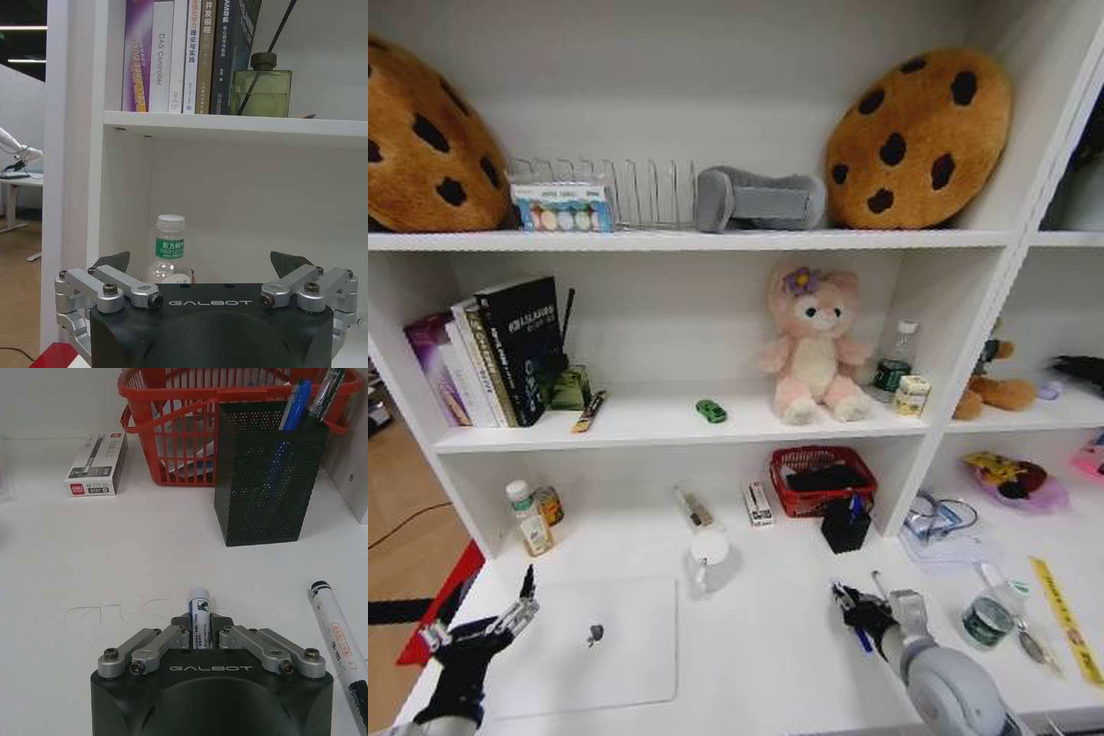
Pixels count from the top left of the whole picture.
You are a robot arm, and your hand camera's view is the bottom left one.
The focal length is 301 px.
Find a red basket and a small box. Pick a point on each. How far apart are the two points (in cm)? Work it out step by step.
Red basket: pixel (249, 394), depth ≈ 27.2 cm
Small box: pixel (96, 463), depth ≈ 37.7 cm
Difference across the image ≈ 17.4 cm
Depth difference = 37.7 − 27.2 = 10.5 cm
Distance = √(difference across the image² + depth difference²) = √(17.4² + 10.5²) = 20.3 cm
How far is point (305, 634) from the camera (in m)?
0.218
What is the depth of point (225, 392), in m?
0.270
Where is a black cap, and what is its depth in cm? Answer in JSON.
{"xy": [319, 584], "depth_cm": 23.3}
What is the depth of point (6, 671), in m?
0.204
